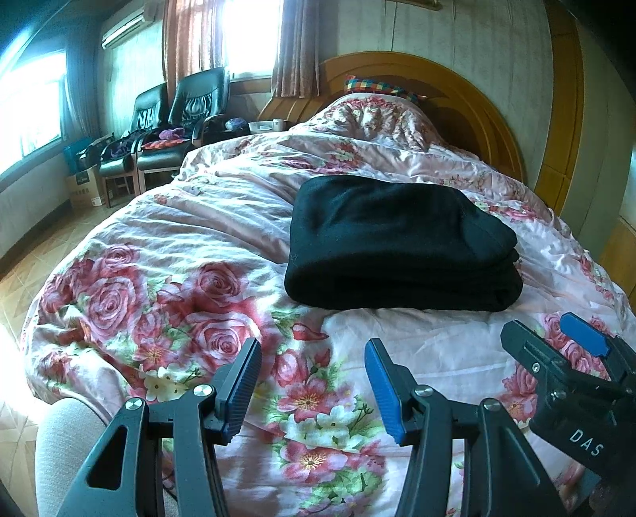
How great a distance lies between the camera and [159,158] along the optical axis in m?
1.308

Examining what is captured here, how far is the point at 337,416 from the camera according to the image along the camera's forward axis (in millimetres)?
167

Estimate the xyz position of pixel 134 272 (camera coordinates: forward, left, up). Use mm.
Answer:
(226, 204, 6)

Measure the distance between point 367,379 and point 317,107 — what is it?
185.4 centimetres

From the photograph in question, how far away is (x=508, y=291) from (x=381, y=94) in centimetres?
144.4

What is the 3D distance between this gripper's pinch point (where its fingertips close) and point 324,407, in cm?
8.0

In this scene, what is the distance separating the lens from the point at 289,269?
0.737 ft

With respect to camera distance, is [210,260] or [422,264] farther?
[210,260]

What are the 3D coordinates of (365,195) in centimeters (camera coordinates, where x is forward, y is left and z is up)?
(31.8, -7.3, 11.4)

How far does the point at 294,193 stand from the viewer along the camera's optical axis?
0.422 meters

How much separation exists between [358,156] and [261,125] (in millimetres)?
1336

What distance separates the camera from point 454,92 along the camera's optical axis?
1138mm

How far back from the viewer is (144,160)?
1.329m

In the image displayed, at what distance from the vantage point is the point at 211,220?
31.2cm

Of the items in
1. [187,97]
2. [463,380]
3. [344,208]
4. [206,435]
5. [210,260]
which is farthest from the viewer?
[187,97]

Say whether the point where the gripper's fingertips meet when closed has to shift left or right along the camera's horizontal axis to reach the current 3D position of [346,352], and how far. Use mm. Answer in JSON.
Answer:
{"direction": "right", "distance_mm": 29}

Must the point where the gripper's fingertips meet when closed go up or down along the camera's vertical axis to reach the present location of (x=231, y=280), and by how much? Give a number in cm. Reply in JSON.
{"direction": "up", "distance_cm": 3.2}

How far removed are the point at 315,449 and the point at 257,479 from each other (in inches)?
2.07

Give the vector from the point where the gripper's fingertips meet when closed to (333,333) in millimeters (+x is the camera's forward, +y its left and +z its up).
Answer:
(85, -19, -15)

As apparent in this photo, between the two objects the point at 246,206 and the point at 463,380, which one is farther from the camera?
the point at 246,206

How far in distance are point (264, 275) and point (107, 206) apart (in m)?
2.588

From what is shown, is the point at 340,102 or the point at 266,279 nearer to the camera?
the point at 266,279

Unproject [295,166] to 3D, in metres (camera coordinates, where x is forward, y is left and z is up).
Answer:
(0.507, 0.039, 0.250)

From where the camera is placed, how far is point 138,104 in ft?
4.943

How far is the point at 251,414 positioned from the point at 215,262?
0.534 feet

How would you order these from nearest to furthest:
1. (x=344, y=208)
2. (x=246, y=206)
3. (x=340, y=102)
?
1. (x=344, y=208)
2. (x=246, y=206)
3. (x=340, y=102)

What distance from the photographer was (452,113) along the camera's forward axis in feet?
4.086
